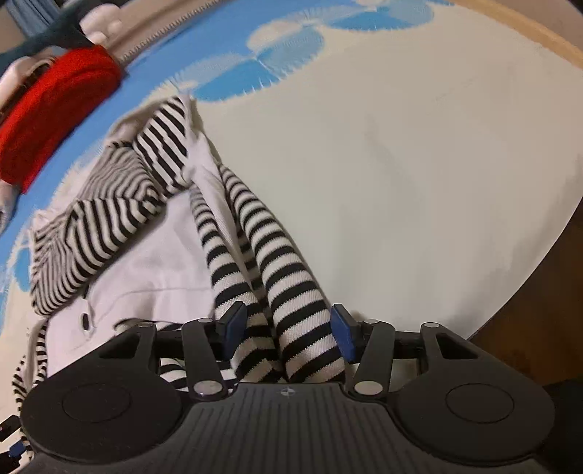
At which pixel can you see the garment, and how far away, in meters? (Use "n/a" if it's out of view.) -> (145, 263), 0.246 m
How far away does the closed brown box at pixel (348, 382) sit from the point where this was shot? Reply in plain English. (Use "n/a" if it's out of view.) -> n/a
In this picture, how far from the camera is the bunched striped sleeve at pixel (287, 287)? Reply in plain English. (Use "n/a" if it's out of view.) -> The camera is separated from the bunched striped sleeve at pixel (287, 287) by 0.166 m.
